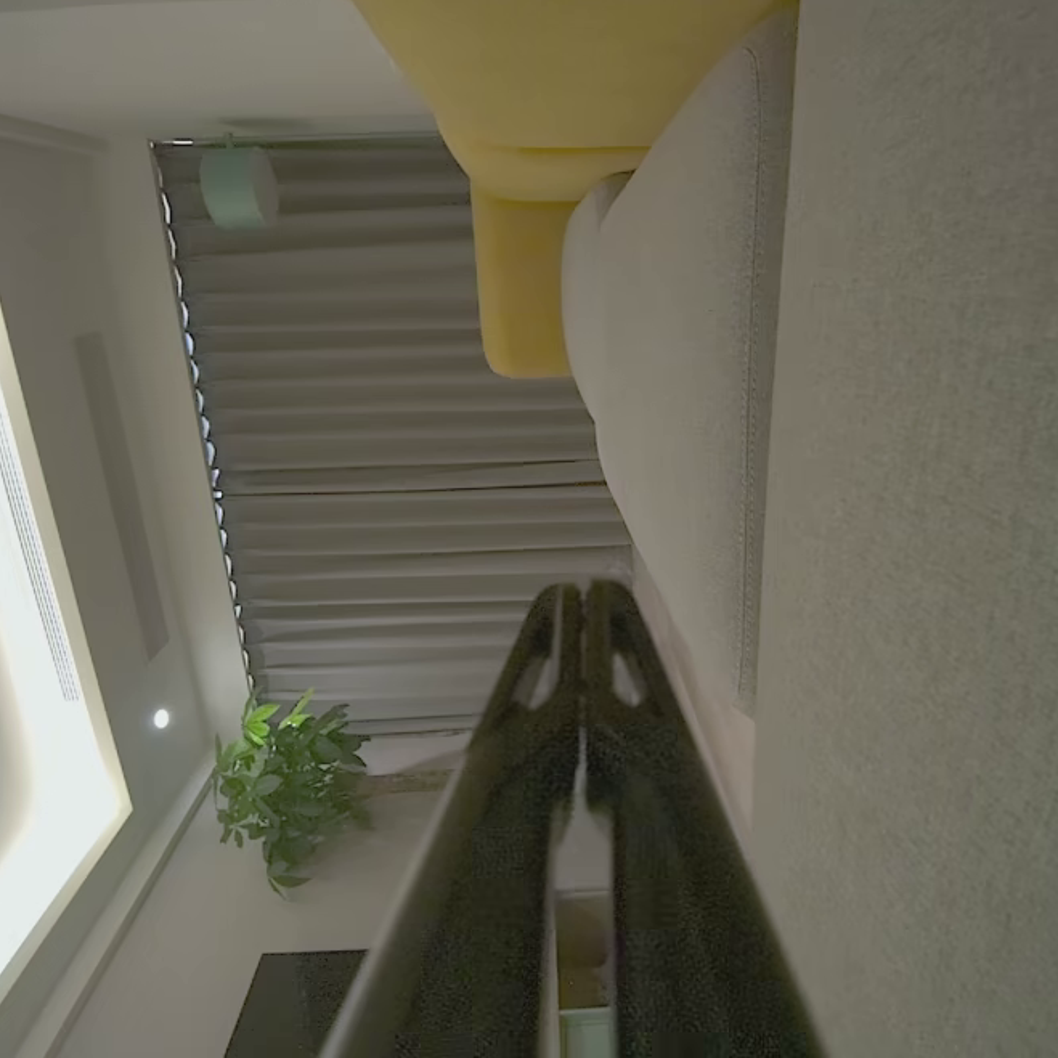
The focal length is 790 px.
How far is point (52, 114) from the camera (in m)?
2.633
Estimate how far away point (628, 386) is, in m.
0.992
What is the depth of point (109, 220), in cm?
334.9
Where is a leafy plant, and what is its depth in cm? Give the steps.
Pixel: (286, 779)
Opposite edges: (287, 714), (294, 887)
Span in the image = √((294 − 287)² + (887 − 714)²) = 173 px
Physical span ≈ 72.7 cm
Depth = focal length × physical span / span in the image = 790 × 72.7 / 173 = 332.0 cm
